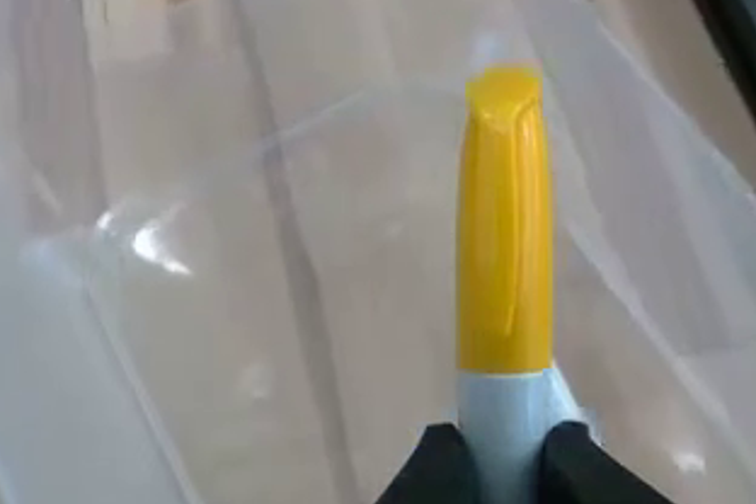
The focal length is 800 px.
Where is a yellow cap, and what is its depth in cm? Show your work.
Position in the image: (507, 190)
Endpoints: (506, 66), (506, 371)
Size in pixels = 371 − 66 = 305 px
True size ≈ 3.9 cm
Depth = focal length × true size / size in pixels = 800 × 3.9 / 305 = 10.2 cm
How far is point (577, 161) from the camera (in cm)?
22.2
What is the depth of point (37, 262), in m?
0.206
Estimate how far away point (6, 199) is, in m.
0.213
